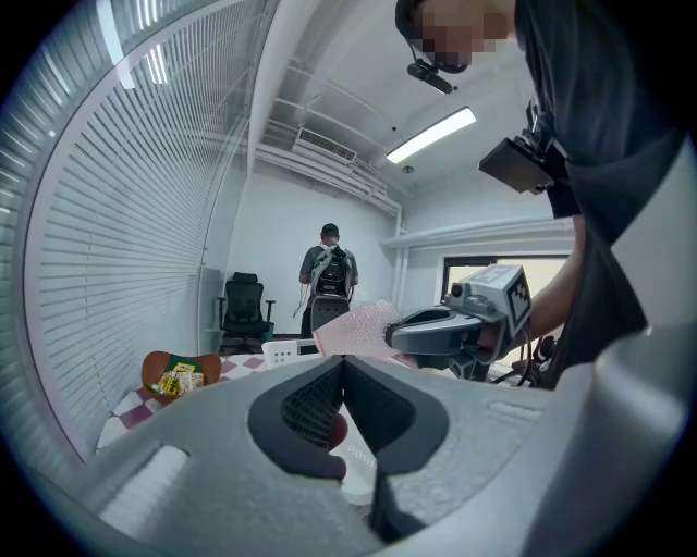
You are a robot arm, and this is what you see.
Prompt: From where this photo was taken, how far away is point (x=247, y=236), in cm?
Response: 221.7 centimeters from the camera.

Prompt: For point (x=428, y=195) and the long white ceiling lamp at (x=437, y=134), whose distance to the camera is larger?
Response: Point (x=428, y=195) is further.

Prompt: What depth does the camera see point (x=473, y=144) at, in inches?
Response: Point (x=473, y=144) sits about 68.2 inches away.

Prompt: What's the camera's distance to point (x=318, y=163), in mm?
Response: 2189 millimeters from the camera.

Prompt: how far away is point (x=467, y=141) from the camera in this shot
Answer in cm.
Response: The depth is 173.4 centimeters.

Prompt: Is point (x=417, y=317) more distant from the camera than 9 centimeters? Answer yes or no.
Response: Yes.

